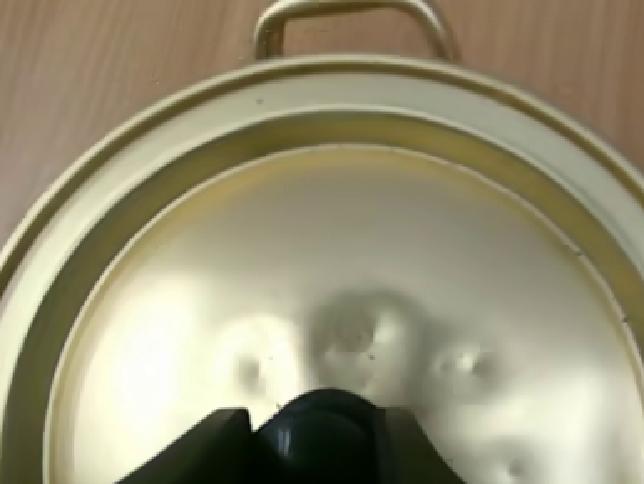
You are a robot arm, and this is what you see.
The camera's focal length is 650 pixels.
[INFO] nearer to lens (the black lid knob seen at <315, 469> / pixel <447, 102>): black lid knob seen at <315, 469>
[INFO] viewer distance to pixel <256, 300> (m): 0.162
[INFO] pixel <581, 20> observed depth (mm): 234
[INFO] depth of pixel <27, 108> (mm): 299
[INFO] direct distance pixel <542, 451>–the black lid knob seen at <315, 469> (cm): 5.9
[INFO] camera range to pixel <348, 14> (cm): 26.5
